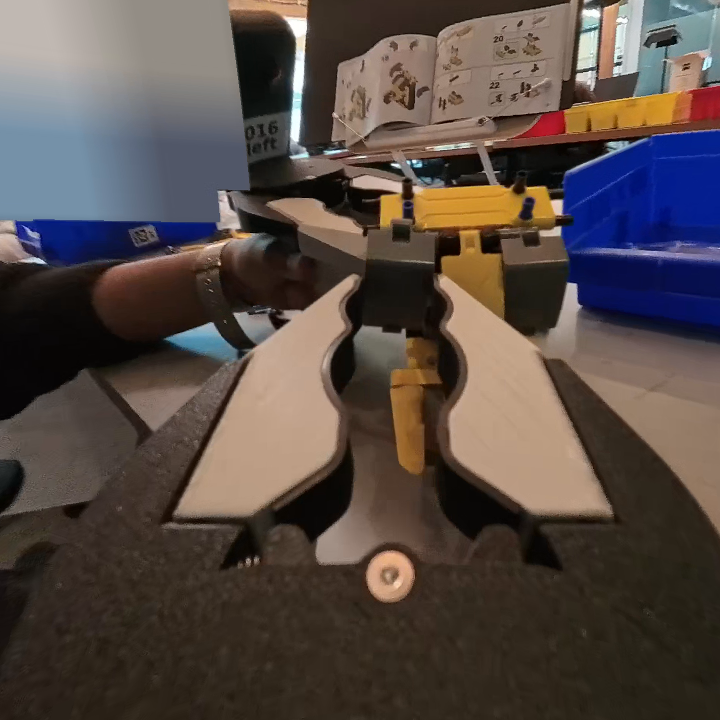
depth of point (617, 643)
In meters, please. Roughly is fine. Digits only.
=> 0.05
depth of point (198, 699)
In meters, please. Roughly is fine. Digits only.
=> 0.05
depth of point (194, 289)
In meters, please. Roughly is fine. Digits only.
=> 0.31
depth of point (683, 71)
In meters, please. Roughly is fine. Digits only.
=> 1.46
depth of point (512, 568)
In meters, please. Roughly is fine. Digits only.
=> 0.05
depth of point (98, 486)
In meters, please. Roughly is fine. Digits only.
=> 1.18
